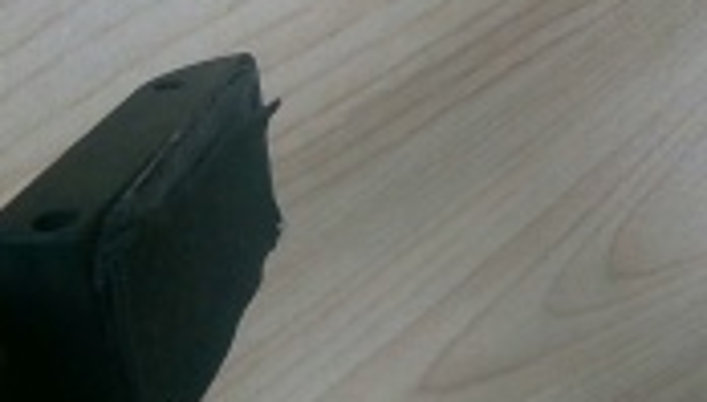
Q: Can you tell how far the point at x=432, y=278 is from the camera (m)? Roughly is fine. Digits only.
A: 0.19
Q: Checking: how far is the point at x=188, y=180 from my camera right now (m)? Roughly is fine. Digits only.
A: 0.09
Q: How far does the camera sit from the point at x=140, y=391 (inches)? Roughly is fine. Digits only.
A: 3
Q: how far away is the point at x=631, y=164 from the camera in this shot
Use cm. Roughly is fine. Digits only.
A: 18
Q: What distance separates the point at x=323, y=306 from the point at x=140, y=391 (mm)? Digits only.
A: 114
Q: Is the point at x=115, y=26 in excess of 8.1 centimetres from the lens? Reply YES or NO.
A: YES
